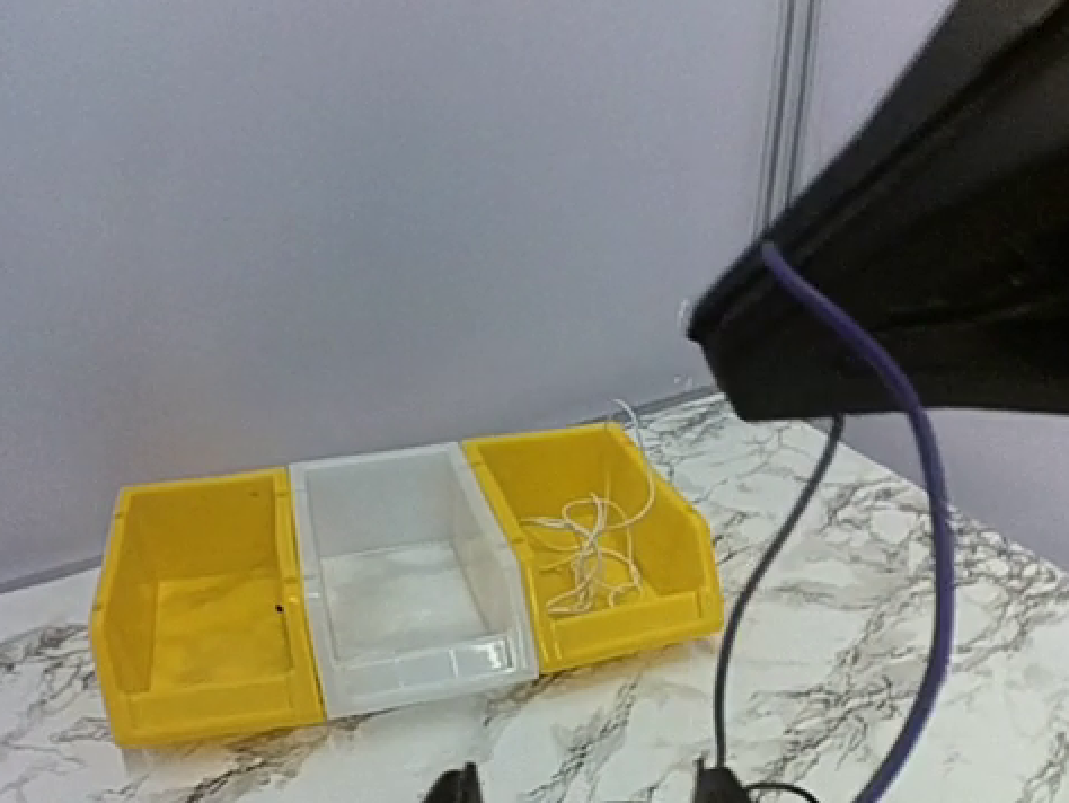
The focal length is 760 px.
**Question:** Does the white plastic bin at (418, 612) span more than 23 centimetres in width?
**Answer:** no

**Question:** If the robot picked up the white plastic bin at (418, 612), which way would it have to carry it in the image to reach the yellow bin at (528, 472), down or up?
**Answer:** up

